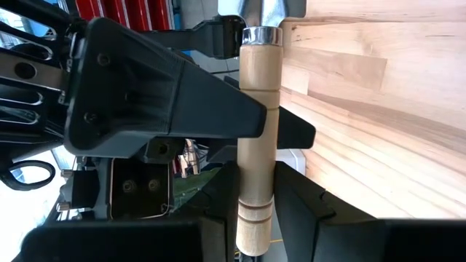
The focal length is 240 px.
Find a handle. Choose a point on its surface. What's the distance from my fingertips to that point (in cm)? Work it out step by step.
Where the fingertips would meet: pixel (256, 174), depth: about 11.0 cm
Handle: pixel (261, 57), depth: about 8.7 cm
Ahead = object depth - fingertip depth = 8.7 - 11.0 = -2.3 cm
Right of the fingertips: about 0.0 cm
Down from the fingertips: about -4.7 cm
Straight-line distance = sqrt(ahead^2 + right^2 + down^2) = sqrt((-2.3)^2 + 0.0^2 + (-4.7)^2) = 5.2 cm
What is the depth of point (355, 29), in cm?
35.8
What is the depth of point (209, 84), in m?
0.09
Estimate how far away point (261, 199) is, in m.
0.10
